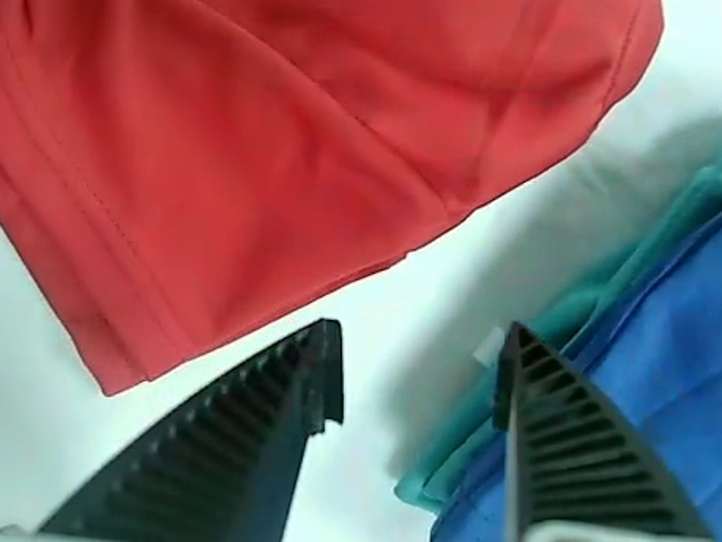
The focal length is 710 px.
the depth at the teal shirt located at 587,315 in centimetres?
about 21.4 centimeters

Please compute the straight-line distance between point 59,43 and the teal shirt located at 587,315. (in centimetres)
about 16.8 centimeters

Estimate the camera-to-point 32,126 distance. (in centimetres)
about 19.4 centimeters

